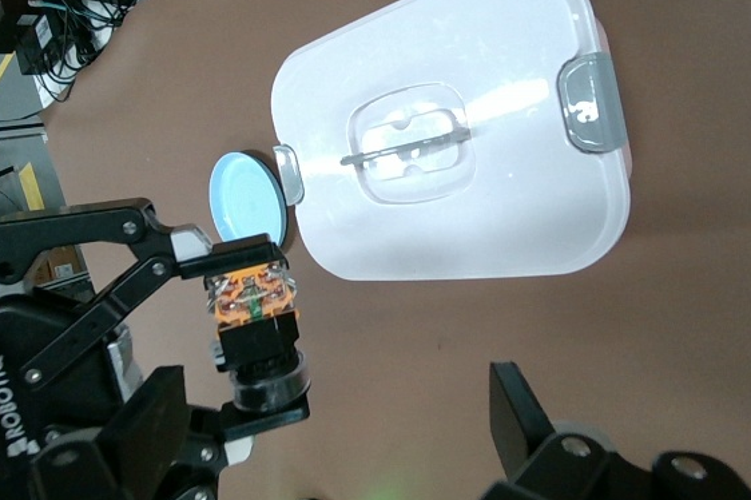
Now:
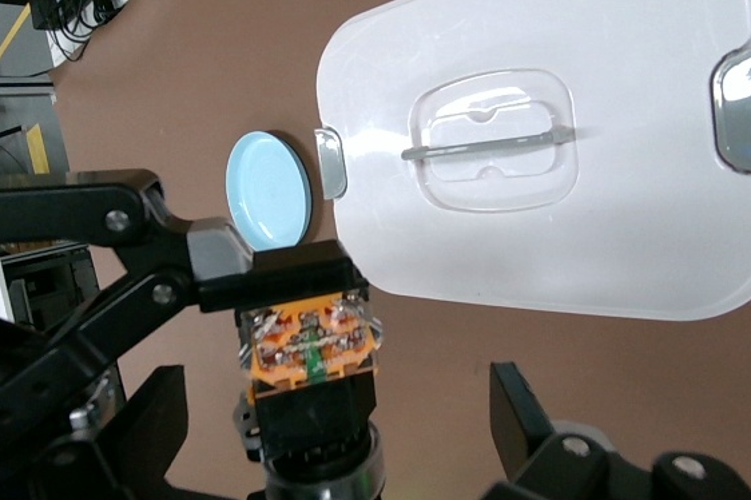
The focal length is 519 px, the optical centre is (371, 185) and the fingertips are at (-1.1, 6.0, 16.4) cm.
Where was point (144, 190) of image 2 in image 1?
[144, 209]
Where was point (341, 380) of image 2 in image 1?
[272, 318]
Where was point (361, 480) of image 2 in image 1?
[291, 381]
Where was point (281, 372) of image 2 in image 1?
[233, 315]
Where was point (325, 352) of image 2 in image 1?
[261, 301]
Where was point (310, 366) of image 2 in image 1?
[252, 310]
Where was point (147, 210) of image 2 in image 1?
[146, 221]
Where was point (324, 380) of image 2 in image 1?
[261, 319]
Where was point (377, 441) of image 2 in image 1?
[302, 360]
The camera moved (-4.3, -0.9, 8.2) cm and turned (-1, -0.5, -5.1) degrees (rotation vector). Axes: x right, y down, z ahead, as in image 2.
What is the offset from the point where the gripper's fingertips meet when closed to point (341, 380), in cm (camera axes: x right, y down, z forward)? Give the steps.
In image 1: (272, 318)
Lens distortion: small
With the camera's turn undone = (272, 318) rotated by (1, 0.5, 5.1) degrees = (266, 299)
Disparity in y = 299 - 380 = -81 px
Pixels from centre = 299 - 185 = 114 px
Depth = (focal length × move down - pixels from centre × move ahead) / disparity = (519 × (-0.9) - 114 × 8.2) / (-81) = (-467.1 - 934.8) / (-81) = -1401.9 / (-81) = 17.3 cm
Right of the camera = (x - centre x) × depth / focal length = (341 - 371) × 17.3 / 519 = -1.0 cm
Down from the camera = (y - centre y) × depth / focal length = (380 - 185) × 17.3 / 519 = 6.5 cm
From the fingertips = (right, down, depth) - fingertips = (-1.0, 6.5, 17.3) - (-1.1, 6.0, 16.4) = (0.1, 0.5, 0.9) cm
Between the fingers? maybe
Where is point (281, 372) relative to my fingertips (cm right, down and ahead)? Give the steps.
In image 1: (233, 315)
Lens distortion: small
With the camera's turn undone = (233, 315) rotated by (1, 0.5, 5.1) degrees = (228, 293)
Disparity in y = 293 - 372 = -79 px
Pixels from centre = 293 - 185 = 108 px
Depth = (focal length × move down - pixels from centre × move ahead) / disparity = (519 × (-0.9) - 108 × 8.2) / (-79) = (-467.1 - 885.6) / (-79) = -1352.7 / (-79) = 17.1 cm
Right of the camera = (x - centre x) × depth / focal length = (281 - 371) × 17.1 / 519 = -3.0 cm
Down from the camera = (y - centre y) × depth / focal length = (372 - 185) × 17.1 / 519 = 6.2 cm
From the fingertips = (right, down, depth) - fingertips = (-3.0, 6.2, 17.1) - (-1.1, 6.0, 16.4) = (-1.9, 0.2, 0.7) cm
Between the fingers? maybe
